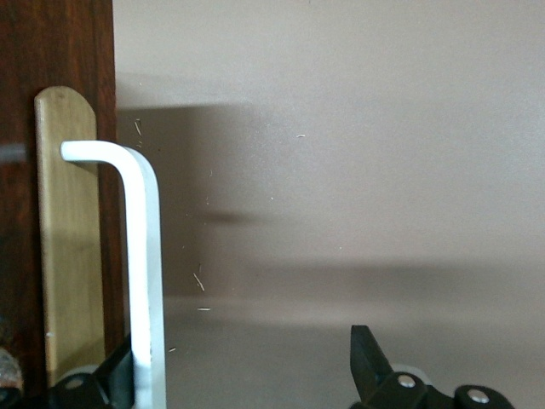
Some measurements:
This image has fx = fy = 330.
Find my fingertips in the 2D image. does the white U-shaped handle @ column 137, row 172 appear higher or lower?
In the 2D image, the white U-shaped handle @ column 137, row 172 appears higher than the fingertips.
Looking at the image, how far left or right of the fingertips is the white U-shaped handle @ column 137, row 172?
Estimate: 4 centimeters left.
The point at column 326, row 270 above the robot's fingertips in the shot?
Yes.
